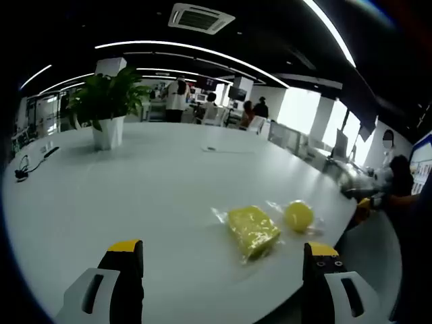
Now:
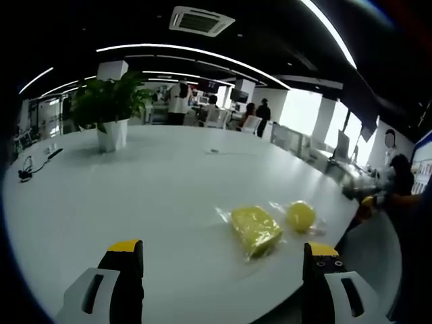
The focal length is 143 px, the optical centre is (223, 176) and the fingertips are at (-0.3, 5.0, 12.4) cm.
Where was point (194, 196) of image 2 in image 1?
[191, 195]
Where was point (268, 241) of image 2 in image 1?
[265, 242]
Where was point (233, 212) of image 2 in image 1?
[230, 213]
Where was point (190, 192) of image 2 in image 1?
[186, 192]
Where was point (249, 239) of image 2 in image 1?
[246, 240]
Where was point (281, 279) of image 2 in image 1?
[279, 280]
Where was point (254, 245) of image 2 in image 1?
[250, 247]
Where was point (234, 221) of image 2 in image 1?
[231, 221]
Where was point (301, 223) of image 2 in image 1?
[299, 223]
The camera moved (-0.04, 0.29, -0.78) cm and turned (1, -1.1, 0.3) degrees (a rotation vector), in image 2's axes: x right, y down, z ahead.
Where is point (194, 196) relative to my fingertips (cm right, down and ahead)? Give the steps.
Same point in image 1: (191, 195)
Lens distortion: small
With the camera's turn undone = (191, 195) rotated by (-1, 1.1, -0.3) degrees = (194, 198)
Shift in y = 198 - 196 = 2 px, too small to triangulate
Depth by eye ≈ 33.9 cm
Right of the camera = (x - centre x) · depth / focal length = (194 - 223) · 33.9 / 143 = -6.9 cm
Down from the camera = (y - centre y) · depth / focal length = (196 - 176) · 33.9 / 143 = 4.7 cm
Offset = (right, down, depth) - fingertips = (-6.9, 4.7, 33.9) - (-0.3, 5.0, 12.4) = (-6.6, -0.3, 21.5) cm
Between the fingers? no
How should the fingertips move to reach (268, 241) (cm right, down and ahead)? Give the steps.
Same point in image 1: (265, 242)
Lens distortion: too large to triangulate
Depth by eye ≈ 21.5 cm
Right of the camera ≈ 7.5 cm
Down from the camera ≈ 10.9 cm
Offset = (right, down, depth) - fingertips = (7.5, 10.9, 21.5) - (-0.3, 5.0, 12.4) = (7.8, 5.9, 9.1) cm
Between the fingers? no
